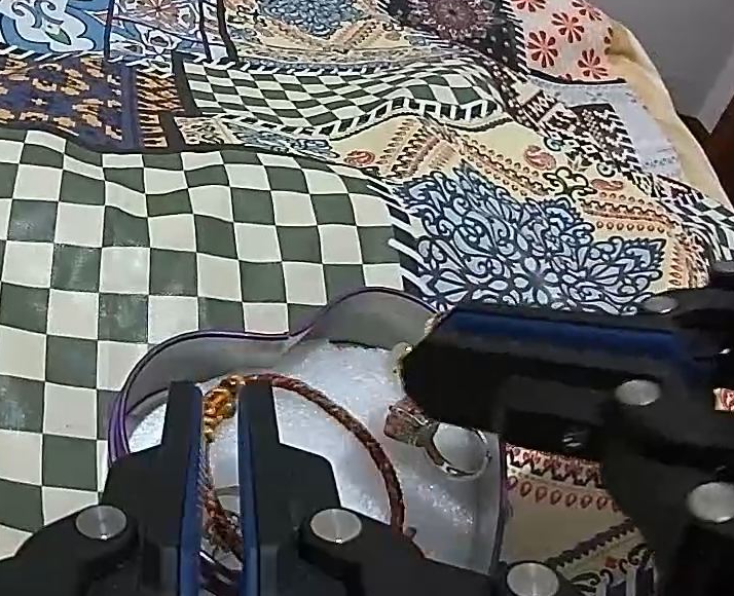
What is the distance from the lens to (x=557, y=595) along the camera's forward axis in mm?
71

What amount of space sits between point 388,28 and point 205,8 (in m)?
0.153

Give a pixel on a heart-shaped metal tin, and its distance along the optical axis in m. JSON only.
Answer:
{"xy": [357, 312], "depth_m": 0.179}

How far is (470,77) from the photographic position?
0.369 m

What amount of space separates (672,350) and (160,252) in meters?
0.143

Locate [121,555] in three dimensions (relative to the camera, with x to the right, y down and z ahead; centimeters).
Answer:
(-3.0, 3.4, 7.2)

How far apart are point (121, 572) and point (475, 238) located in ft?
0.657

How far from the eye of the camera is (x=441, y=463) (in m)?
0.164

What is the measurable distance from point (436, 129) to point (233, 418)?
0.199 meters

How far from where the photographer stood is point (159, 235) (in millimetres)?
186

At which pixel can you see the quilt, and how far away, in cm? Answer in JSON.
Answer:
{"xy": [23, 351], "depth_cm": 15.1}

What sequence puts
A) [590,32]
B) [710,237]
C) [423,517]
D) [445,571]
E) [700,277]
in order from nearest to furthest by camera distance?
[445,571], [423,517], [700,277], [710,237], [590,32]

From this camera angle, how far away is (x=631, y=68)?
0.633m

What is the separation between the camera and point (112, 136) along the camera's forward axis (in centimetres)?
23.0

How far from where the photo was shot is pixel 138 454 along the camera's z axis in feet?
0.309

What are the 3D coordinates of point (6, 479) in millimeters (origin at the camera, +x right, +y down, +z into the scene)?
(-84, 46, 130)

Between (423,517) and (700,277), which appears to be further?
(700,277)

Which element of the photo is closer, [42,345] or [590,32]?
[42,345]

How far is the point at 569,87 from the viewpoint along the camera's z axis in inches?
23.44
